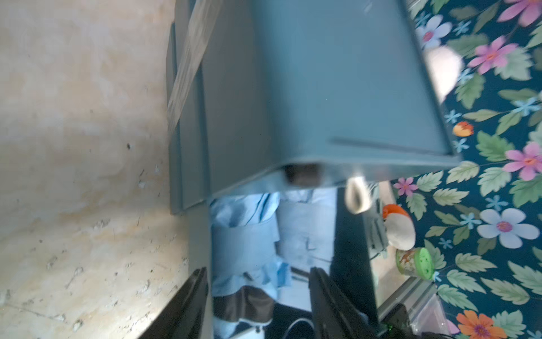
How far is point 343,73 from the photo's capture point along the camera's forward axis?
0.08 m

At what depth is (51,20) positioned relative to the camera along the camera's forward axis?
213 millimetres

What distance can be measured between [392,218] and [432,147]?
419mm

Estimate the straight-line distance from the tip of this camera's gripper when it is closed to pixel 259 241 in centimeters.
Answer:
4.5

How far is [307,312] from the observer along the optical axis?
173mm

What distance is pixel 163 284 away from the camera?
21.2 centimetres

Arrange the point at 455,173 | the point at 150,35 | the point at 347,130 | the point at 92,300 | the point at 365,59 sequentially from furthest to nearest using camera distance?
the point at 455,173 → the point at 150,35 → the point at 92,300 → the point at 365,59 → the point at 347,130

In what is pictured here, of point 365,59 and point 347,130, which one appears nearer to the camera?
point 347,130

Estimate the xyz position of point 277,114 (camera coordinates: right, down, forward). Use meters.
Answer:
(0.005, -0.017, 0.061)

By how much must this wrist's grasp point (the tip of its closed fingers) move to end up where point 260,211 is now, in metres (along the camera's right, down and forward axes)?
(-0.001, -0.021, 0.049)

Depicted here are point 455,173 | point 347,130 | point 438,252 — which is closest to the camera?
point 347,130

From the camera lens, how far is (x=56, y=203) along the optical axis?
18.2cm

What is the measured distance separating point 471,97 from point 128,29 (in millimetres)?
760

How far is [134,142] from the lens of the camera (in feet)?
0.75

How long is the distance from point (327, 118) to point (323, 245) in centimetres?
13.9

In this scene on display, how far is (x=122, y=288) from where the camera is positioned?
0.636 feet

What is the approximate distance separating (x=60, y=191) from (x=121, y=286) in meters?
0.11

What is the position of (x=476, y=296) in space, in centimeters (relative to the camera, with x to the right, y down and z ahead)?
(57.7, 31.4, 50.7)

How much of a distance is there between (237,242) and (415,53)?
0.570 feet

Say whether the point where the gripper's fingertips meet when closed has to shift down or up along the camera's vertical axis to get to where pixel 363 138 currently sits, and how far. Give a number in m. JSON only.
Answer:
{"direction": "up", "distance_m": 0.062}

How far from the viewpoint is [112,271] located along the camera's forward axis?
0.631 ft

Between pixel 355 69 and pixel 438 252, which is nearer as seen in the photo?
pixel 355 69

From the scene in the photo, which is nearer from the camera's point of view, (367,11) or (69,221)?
(367,11)

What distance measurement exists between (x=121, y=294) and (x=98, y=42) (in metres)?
0.28

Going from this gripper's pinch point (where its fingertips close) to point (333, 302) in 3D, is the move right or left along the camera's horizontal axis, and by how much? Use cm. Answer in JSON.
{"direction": "right", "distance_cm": 2.5}

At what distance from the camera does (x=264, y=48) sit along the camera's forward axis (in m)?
0.07

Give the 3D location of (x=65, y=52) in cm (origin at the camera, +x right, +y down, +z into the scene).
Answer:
(-22.2, -12.5, 21.3)
